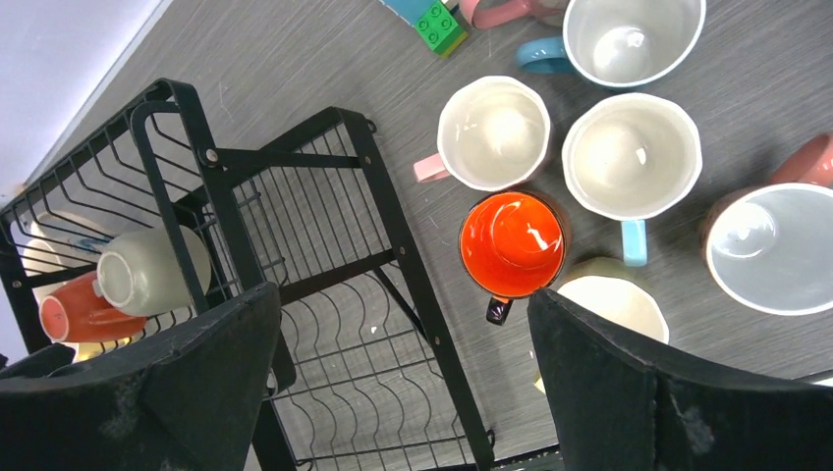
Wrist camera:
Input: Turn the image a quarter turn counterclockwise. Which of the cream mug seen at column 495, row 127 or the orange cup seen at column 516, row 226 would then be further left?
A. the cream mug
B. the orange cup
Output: A
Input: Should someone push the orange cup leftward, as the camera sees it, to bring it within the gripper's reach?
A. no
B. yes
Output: B
